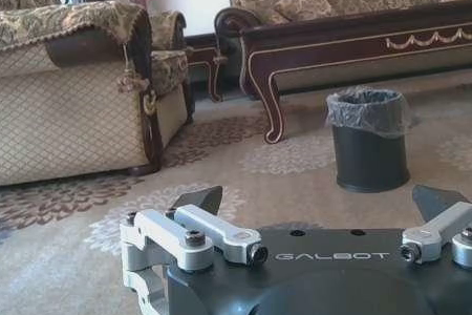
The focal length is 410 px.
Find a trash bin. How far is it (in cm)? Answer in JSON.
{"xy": [366, 119], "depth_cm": 114.3}
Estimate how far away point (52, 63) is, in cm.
139.0
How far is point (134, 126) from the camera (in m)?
1.55
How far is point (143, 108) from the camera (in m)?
1.57
